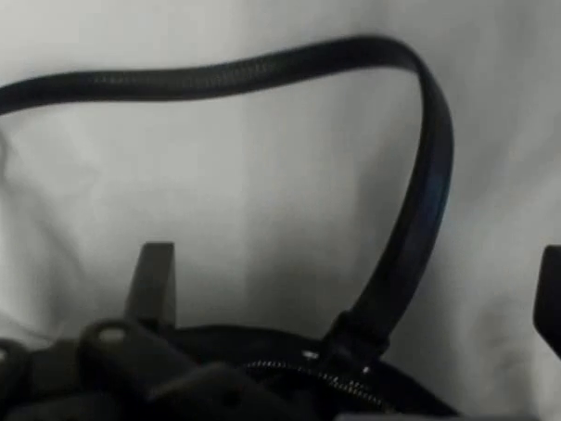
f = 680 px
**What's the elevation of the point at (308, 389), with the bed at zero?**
Around 0.052 meters.

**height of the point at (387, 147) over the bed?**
Around 0.000 meters.

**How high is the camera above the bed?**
Around 0.304 meters.

